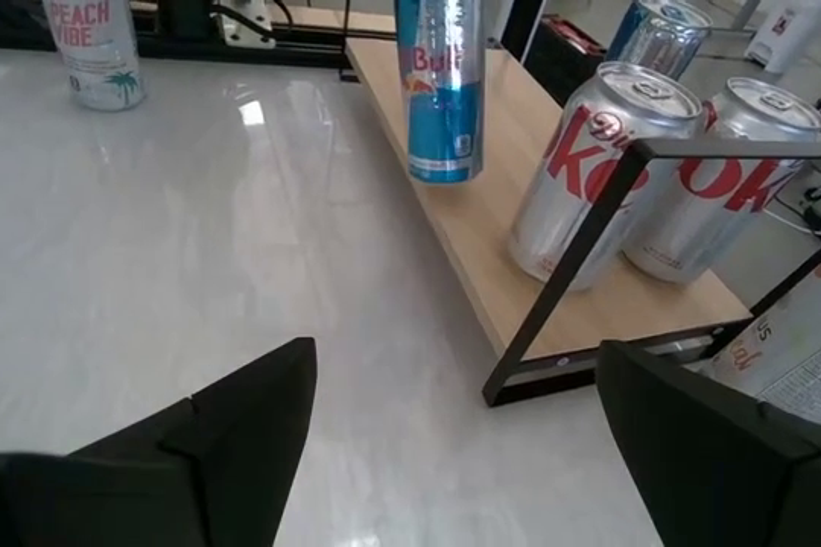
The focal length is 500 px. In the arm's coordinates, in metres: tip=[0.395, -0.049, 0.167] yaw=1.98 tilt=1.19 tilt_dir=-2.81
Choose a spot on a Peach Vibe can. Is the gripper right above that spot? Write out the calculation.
Peach Vibe can: at (96, 52)
Where the gripper would land: below the image
Offset right in the image ≈ -0.252 m
Offset up in the image ≈ 0.345 m
Image right, in the arm's axes = (cos(yaw), sin(yaw)) = (cos(1.98), sin(1.98)) = (-0.398, 0.917)
Image up, in the arm's axes = (-sin(yaw), cos(yaw)) = (-0.917, -0.398)
Move = offset right · image right + offset up · image up = -0.252 · (-0.398, 0.917) + 0.345 · (-0.917, -0.398) = (-0.216, -0.368) m
Target = tip + move = (0.395, -0.049) + (-0.216, -0.368) = (0.179, -0.417) m
Length of the move = √((-0.216)² + (-0.368)²) = 0.427 m
Lined up (within 0.02 m)? 0.427 ≥ 0.02, so no
